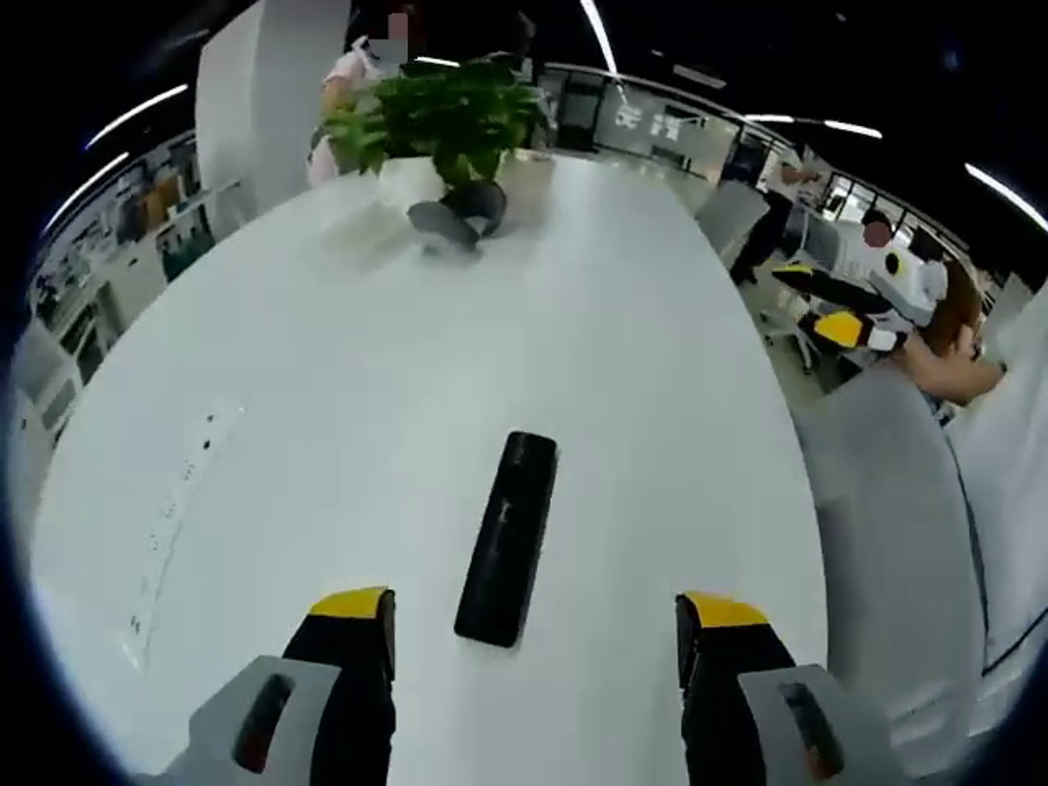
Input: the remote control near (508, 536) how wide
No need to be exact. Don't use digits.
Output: forty millimetres
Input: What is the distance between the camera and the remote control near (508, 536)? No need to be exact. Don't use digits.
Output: two hundred eleven millimetres
